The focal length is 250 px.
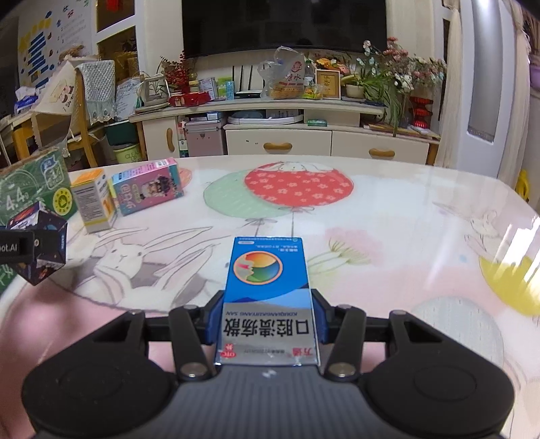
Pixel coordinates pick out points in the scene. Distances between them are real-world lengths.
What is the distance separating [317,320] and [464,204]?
0.975 feet

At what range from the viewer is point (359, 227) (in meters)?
0.226

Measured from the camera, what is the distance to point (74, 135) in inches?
43.66

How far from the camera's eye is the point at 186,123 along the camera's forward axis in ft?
3.769

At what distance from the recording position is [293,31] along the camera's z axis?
1.007 metres

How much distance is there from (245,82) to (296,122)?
0.449 metres

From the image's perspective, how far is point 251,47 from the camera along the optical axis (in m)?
1.094

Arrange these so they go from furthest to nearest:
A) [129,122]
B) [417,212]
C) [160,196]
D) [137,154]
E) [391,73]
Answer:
[137,154], [129,122], [391,73], [160,196], [417,212]

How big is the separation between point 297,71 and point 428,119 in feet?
2.625

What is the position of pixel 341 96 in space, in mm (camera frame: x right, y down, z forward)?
(367, -730, 1110)

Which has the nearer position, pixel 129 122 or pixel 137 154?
pixel 129 122

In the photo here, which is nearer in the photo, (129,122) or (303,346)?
(303,346)

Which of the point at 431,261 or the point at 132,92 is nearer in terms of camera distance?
the point at 431,261

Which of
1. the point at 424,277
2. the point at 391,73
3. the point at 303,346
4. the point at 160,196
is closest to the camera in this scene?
the point at 303,346

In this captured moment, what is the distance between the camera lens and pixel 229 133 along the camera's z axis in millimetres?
1154

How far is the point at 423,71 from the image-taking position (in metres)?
0.922

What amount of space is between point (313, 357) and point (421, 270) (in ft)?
0.460

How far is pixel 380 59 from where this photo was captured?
997 millimetres

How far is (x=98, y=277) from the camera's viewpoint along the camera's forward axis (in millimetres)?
182

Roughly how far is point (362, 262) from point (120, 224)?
251mm

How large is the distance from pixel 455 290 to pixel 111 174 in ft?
1.718

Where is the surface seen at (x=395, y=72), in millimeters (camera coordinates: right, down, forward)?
(645, -851, 966)

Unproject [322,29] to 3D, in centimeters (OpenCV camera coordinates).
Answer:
(27.6, -111.3, 97.5)
